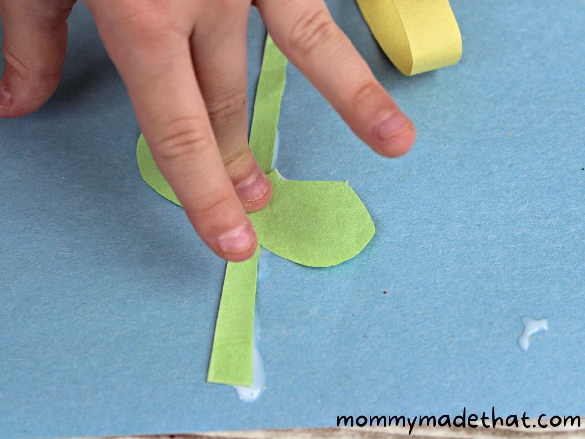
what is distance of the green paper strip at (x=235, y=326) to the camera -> 9.1 inches
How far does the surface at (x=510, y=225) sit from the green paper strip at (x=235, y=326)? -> 3.2 inches
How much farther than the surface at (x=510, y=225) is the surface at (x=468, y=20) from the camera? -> 2.0 inches
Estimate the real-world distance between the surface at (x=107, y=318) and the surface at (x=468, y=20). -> 6.2 inches
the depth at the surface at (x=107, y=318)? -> 9.2 inches
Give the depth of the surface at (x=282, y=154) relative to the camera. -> 10.4 inches
